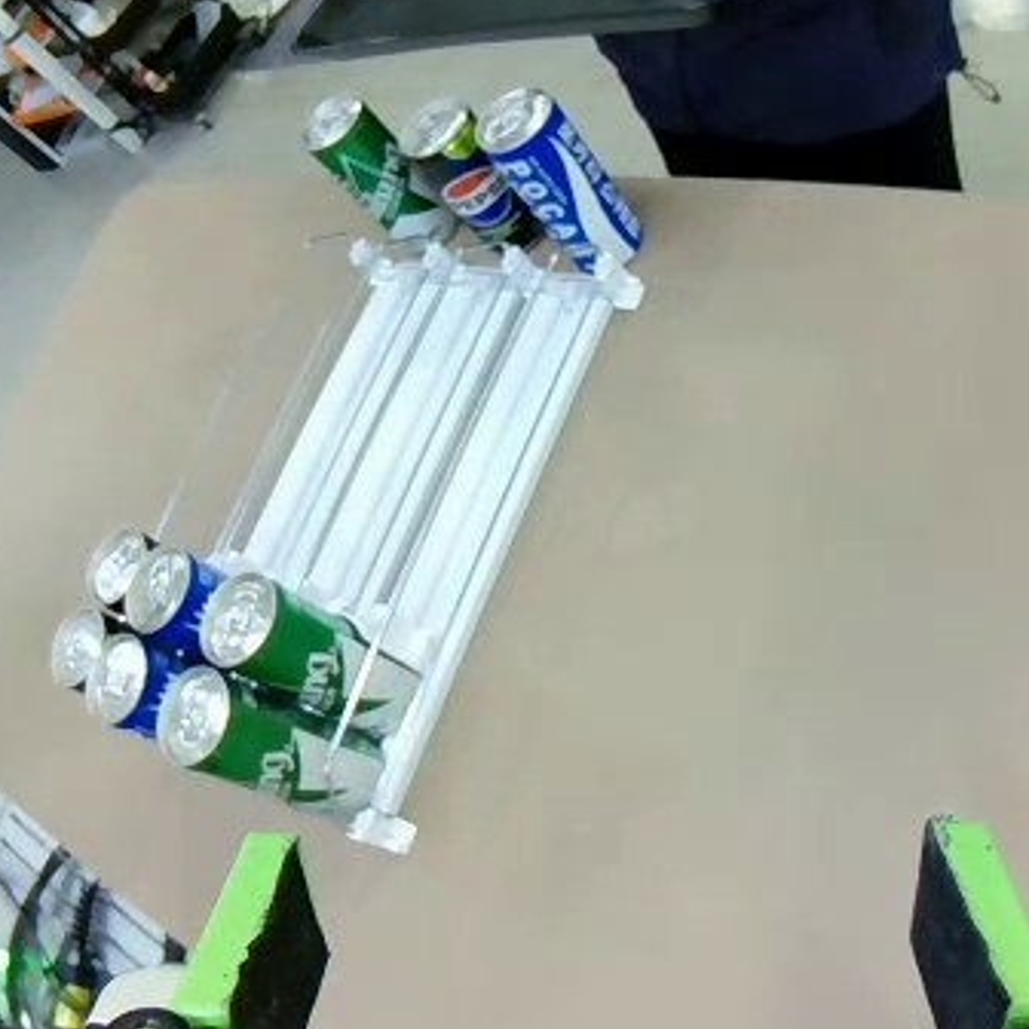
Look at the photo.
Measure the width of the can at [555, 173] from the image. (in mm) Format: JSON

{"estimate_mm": 49}

